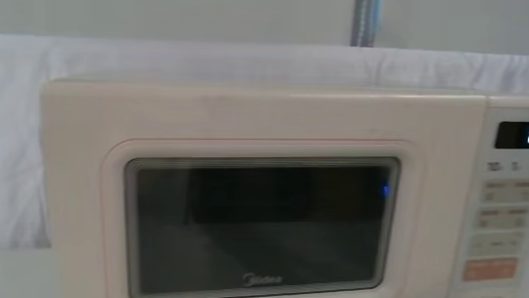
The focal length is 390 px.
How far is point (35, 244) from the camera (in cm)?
64.7
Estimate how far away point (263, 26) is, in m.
0.85
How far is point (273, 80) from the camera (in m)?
0.64
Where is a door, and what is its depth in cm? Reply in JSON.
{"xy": [253, 224], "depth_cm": 32.4}
